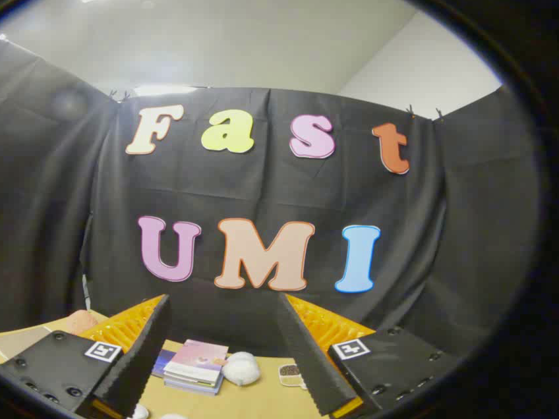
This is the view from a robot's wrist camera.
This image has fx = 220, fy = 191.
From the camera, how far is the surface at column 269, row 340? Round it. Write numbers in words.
Seventy-three centimetres.
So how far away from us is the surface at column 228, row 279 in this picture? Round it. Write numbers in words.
Seventy-seven centimetres.
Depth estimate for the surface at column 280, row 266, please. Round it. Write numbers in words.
Seventy-seven centimetres.
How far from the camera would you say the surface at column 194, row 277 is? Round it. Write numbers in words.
Seventy-eight centimetres.
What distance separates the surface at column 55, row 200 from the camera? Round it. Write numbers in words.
Fifty-seven centimetres.
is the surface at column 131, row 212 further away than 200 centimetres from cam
No.
